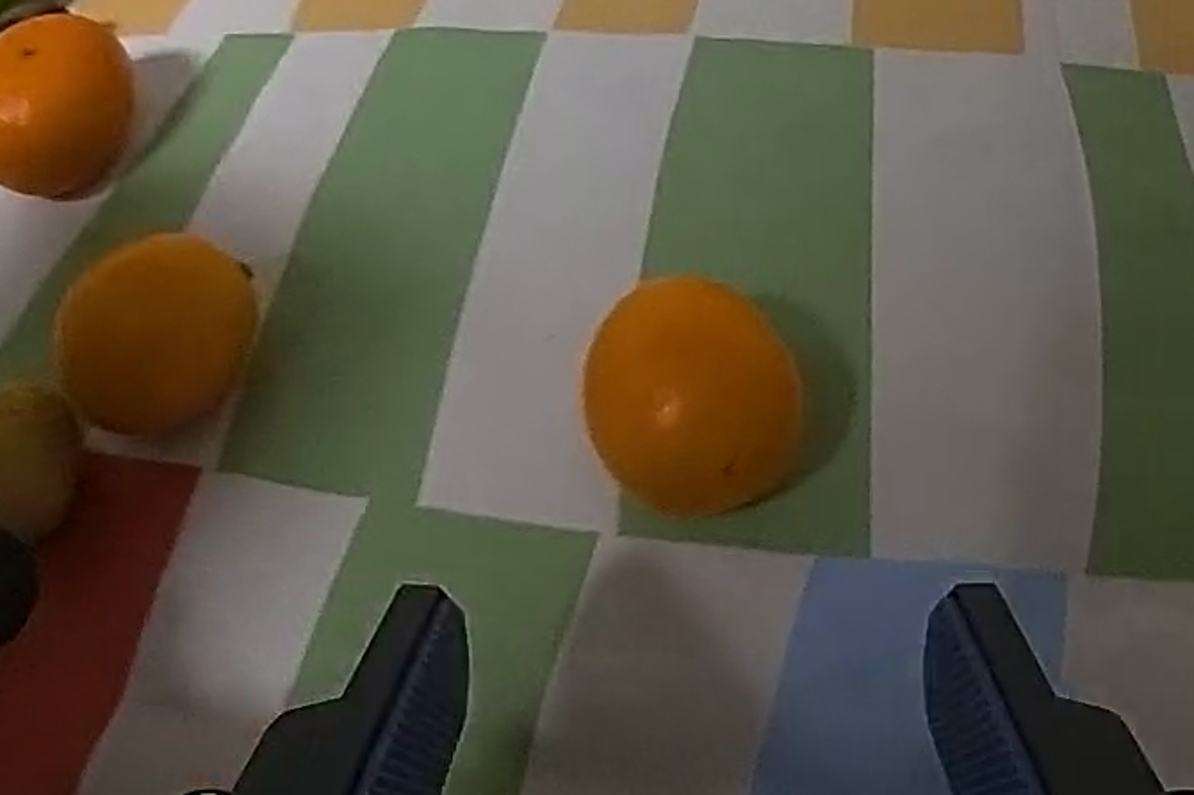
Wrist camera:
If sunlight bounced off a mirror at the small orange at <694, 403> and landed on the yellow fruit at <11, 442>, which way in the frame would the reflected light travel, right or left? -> left
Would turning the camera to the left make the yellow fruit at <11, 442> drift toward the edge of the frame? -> no
